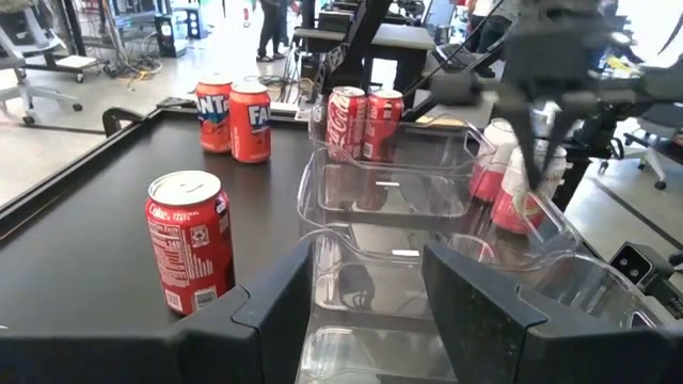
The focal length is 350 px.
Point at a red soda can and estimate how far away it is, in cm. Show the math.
Location: (189, 240)
Edge pixels: (154, 249), (230, 231)
Apparent size = sqrt((230 - 154)**2 + (249 - 231)**2) = 78 px
Actual size ~ 6.2 cm
Distance = focal length * actual size / apparent size = 350 * 6.2 / 78 = 27.8 cm
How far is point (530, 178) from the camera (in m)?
0.29
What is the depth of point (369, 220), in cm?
47.6
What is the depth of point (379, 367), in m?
0.29
